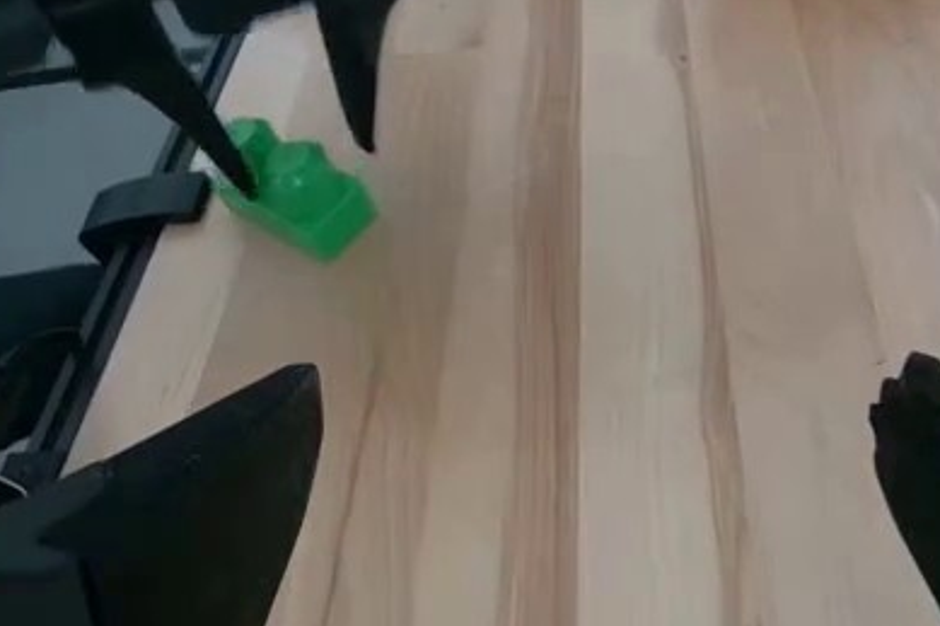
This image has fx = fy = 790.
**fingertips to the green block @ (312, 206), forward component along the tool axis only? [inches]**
Roughly 7.1 inches ahead of the tips.

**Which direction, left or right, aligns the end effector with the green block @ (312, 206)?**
left

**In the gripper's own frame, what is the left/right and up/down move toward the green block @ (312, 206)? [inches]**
Move 3.4 inches left and 1.0 inches down.

